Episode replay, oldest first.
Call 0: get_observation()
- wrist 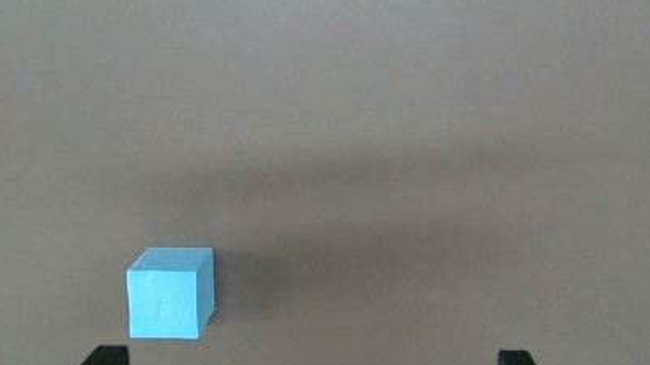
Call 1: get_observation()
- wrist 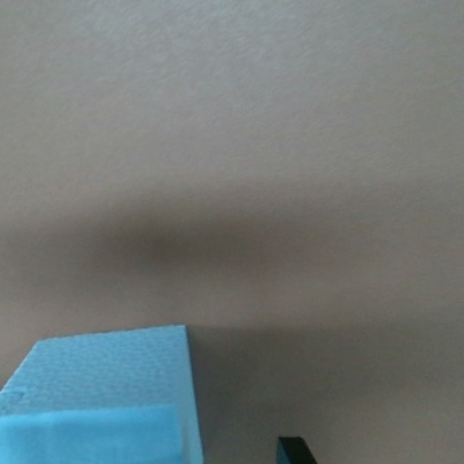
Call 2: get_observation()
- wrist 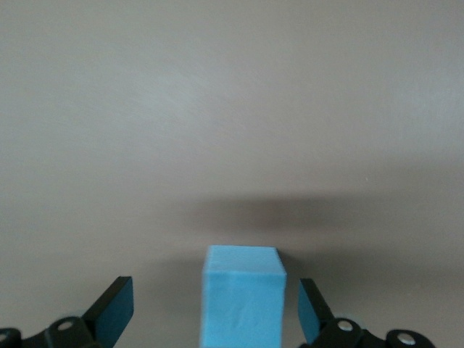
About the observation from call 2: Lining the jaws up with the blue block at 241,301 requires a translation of 1.5 centimeters right and 1.8 centimeters down.
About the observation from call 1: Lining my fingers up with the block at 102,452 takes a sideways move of 0.4 centimeters left.
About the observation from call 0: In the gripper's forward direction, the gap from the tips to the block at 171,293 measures 34.8 centimeters.
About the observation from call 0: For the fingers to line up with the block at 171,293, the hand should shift 14.5 centimeters left.
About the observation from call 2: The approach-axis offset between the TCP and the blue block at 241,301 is 1.2 centimeters.
